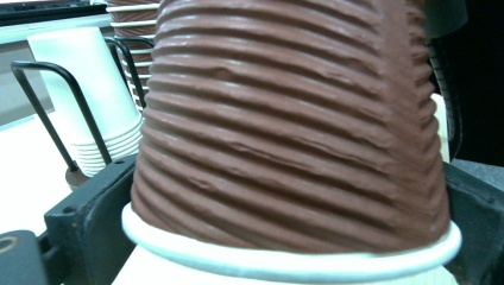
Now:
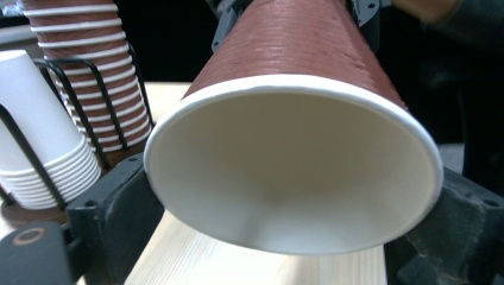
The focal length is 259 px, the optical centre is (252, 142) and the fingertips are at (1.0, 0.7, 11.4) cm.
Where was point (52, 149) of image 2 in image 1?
[112, 123]
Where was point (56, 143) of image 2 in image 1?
[116, 118]
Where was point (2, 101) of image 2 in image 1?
[74, 74]
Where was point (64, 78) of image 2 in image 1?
[129, 57]
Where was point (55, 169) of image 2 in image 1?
[112, 142]
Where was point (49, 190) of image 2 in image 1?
[105, 161]
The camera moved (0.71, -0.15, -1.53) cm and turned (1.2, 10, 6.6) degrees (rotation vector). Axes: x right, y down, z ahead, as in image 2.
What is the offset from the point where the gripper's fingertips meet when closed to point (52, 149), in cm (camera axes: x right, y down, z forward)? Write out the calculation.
Same point in image 1: (112, 123)
Lens distortion: small
Without the rotation = (112, 123) rotated by (-1.2, -10, -6.6) degrees = (46, 147)
Parallax in x = 46 - 52 = -6 px, too small to triangulate
Depth by eye ≈ 22.7 cm
Right of the camera ≈ -17.7 cm
Down from the camera ≈ 0.6 cm
Offset = (right, down, depth) - fingertips = (-17.7, 0.6, 22.7) - (1.0, 0.7, 11.4) = (-18.7, -0.1, 11.3) cm
Would closing now pinch that exact spot? no
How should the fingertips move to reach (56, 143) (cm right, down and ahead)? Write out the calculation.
Same point in image 1: (116, 118)
Lens distortion: small
Without the rotation = (116, 118) rotated by (-1.2, -10, -6.6) degrees = (50, 141)
Parallax in x = 50 - 56 = -6 px, too small to triangulate
Depth by eye ≈ 22.9 cm
Right of the camera ≈ -17.5 cm
Down from the camera ≈ 0.0 cm
Offset = (right, down, depth) - fingertips = (-17.5, 0.0, 22.9) - (1.0, 0.7, 11.4) = (-18.5, -0.7, 11.5) cm
Would closing now pinch that exact spot? no
